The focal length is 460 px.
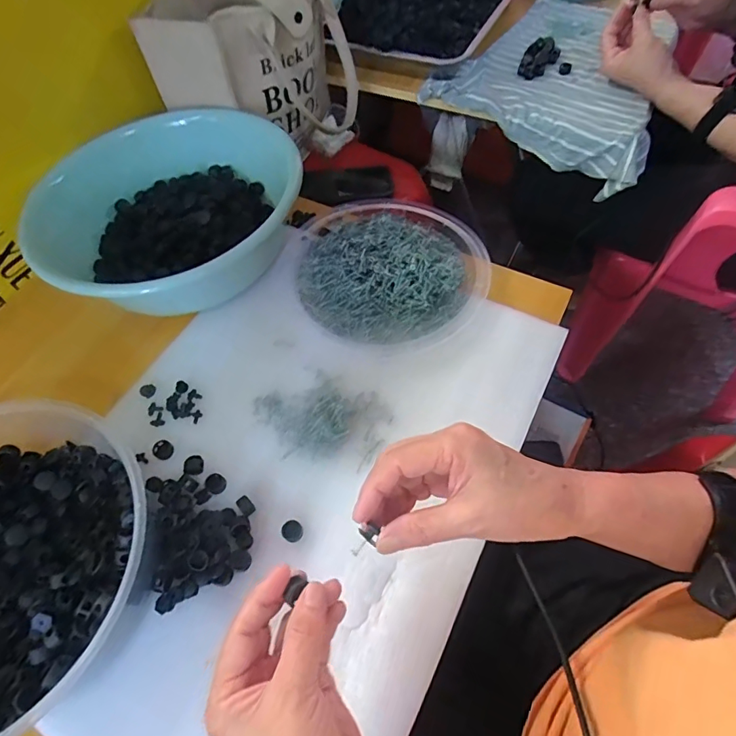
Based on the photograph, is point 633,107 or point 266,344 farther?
point 633,107

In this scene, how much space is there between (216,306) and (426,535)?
38.3 cm

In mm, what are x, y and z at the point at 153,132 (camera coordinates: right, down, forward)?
(-261, -288, 566)

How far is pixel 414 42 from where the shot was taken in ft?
2.200

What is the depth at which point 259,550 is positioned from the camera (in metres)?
0.408

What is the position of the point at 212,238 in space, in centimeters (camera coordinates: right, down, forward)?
(-18.6, -15.6, 55.7)

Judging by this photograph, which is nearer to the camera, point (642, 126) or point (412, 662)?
point (412, 662)

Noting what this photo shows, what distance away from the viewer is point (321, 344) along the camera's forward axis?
0.508 m

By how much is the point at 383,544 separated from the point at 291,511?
165mm

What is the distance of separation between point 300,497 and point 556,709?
256 millimetres

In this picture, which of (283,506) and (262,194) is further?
(262,194)

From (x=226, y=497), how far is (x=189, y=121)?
456 mm

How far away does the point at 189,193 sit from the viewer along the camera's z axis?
1.952 ft

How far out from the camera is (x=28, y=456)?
0.422 metres

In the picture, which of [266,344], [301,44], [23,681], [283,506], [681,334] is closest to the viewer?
[23,681]

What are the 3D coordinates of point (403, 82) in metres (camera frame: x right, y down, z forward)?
(0.055, -0.441, 0.716)

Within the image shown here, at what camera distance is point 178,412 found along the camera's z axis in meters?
0.480

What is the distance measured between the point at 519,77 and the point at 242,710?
0.789 metres

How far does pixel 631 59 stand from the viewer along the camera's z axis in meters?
0.584

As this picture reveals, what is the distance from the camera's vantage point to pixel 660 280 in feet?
2.455

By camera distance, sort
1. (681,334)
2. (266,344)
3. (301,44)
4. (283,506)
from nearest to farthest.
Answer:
(283,506) → (266,344) → (301,44) → (681,334)

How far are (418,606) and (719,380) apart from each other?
94.0cm

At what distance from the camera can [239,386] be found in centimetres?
49.4
